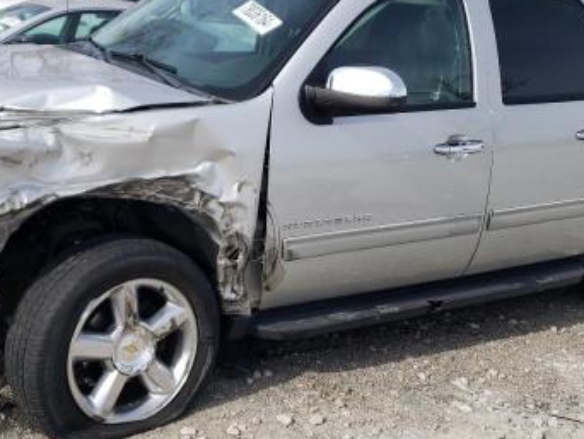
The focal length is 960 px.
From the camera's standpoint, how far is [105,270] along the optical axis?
3475mm

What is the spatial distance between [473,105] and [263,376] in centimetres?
157

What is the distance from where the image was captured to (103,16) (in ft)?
31.4

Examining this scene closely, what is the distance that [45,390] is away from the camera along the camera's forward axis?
344cm

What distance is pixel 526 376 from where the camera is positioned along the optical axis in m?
4.80

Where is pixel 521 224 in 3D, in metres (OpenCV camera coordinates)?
(1.13, 0.02, 4.81)

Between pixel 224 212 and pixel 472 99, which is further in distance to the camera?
pixel 472 99

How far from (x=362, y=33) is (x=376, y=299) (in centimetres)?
122

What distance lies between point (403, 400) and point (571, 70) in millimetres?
1916

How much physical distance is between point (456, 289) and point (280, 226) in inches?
49.7

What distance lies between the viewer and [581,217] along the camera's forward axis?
5.12 meters

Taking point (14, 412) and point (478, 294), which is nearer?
point (14, 412)

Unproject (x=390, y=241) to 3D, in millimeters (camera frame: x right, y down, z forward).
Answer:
(432, 97, 4298)

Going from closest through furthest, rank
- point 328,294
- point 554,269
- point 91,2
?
point 328,294 → point 554,269 → point 91,2

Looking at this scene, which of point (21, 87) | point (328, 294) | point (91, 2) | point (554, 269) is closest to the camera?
point (21, 87)

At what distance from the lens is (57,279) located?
344 centimetres

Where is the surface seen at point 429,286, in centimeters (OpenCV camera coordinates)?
(67, 32, 475)

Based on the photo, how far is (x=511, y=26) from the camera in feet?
15.5

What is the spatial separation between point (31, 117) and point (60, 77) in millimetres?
474

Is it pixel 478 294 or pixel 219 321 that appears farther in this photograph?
pixel 478 294

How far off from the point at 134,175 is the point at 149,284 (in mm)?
439

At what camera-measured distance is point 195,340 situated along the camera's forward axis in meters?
3.83

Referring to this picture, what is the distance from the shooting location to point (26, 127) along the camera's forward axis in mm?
3320
